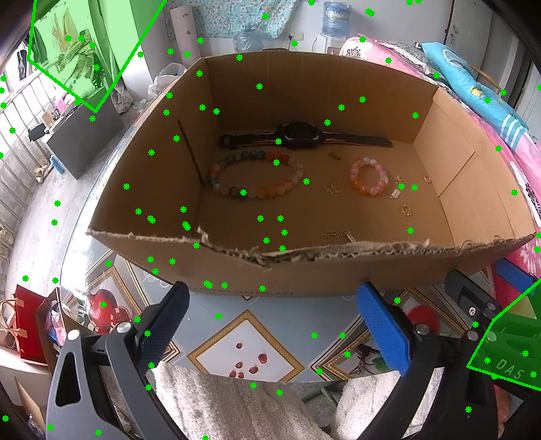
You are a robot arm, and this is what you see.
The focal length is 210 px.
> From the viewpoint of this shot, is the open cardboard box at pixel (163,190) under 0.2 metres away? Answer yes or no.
Yes
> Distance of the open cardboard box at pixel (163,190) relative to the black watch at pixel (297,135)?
Approx. 0.171 metres
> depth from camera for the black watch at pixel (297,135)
Approx. 0.231 metres
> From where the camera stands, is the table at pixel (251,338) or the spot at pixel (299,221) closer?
The table at pixel (251,338)
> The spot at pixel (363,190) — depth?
Approx. 0.202 metres
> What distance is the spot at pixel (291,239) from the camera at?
Approx. 0.184 metres
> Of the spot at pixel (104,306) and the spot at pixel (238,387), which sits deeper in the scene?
The spot at pixel (238,387)
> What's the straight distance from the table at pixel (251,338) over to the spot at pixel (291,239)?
Approx. 0.092 metres
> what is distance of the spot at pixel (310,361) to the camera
Approx. 0.135 metres
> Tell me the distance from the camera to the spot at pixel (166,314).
Approx. 0.081 metres
